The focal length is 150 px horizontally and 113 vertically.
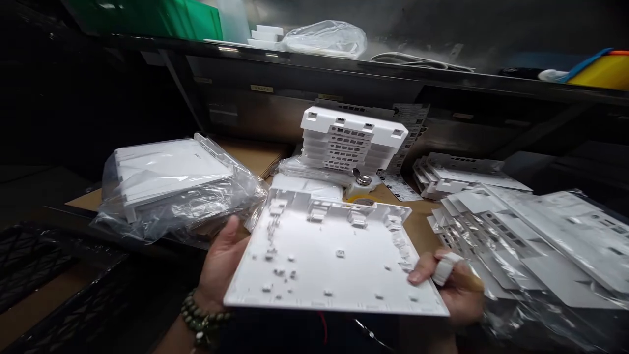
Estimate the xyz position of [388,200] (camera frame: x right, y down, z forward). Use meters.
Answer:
(0.240, 0.094, 0.486)

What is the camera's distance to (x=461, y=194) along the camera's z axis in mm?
340

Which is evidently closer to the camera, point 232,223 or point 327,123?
point 232,223

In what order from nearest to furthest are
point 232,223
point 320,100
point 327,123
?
1. point 232,223
2. point 327,123
3. point 320,100

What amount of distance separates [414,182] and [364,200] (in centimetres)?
28.0

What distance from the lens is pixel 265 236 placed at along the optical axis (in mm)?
196

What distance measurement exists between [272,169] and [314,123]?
0.857ft

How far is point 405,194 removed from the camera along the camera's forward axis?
1.715 ft

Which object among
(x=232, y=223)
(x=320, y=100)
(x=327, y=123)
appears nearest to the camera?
(x=232, y=223)

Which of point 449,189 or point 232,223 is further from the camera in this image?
point 449,189

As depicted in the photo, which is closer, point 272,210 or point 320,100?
point 272,210

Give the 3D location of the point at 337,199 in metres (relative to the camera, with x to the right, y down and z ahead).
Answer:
(0.072, 0.079, 0.436)

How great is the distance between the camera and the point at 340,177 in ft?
1.621

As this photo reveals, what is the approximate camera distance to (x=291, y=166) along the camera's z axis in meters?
0.510

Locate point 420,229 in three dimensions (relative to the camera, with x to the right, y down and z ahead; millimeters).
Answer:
(297, 188, 422)

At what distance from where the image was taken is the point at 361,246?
210mm

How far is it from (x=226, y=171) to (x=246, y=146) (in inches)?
17.22

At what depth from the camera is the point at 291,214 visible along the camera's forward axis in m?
0.235

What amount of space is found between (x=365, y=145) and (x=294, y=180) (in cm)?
25.0

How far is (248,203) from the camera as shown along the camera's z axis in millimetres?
361

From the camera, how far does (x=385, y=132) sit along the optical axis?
32.6cm

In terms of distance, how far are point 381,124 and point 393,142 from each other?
0.058 metres

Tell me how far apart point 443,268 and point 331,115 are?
0.375 m
